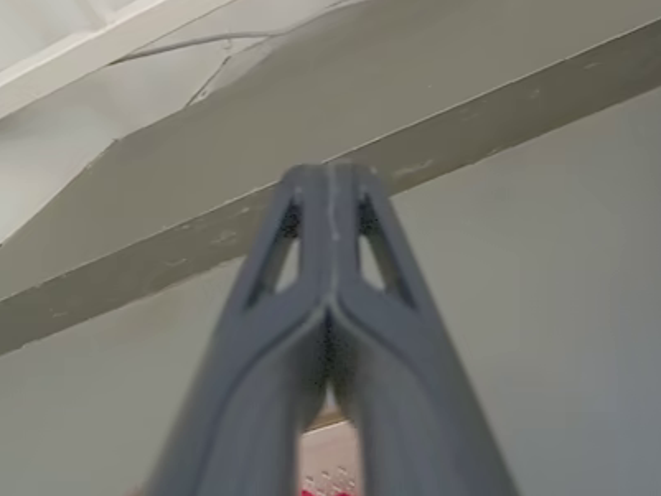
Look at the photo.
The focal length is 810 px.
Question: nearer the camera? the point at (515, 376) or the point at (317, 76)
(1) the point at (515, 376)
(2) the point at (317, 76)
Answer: (1) the point at (515, 376)

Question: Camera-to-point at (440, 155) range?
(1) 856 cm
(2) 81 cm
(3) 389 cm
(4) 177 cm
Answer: (2) 81 cm

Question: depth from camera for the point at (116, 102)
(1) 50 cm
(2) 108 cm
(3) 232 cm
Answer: (2) 108 cm

